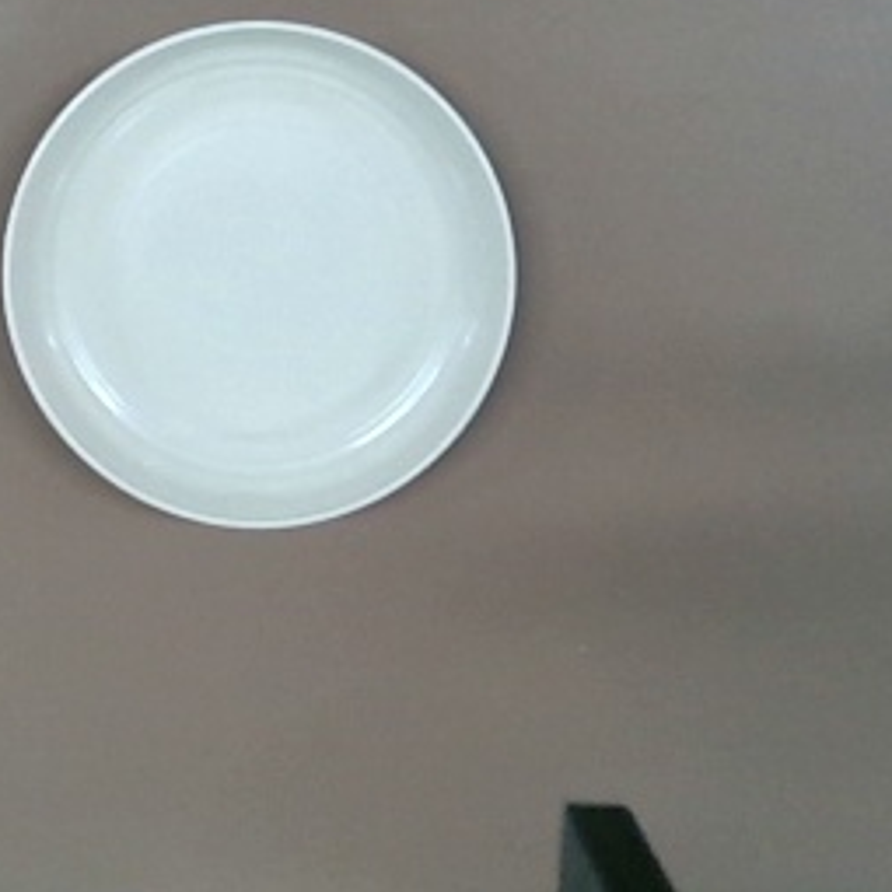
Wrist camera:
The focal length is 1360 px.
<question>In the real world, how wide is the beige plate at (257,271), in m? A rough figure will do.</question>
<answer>about 0.20 meters</answer>
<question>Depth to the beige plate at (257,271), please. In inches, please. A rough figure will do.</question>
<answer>about 21 inches</answer>
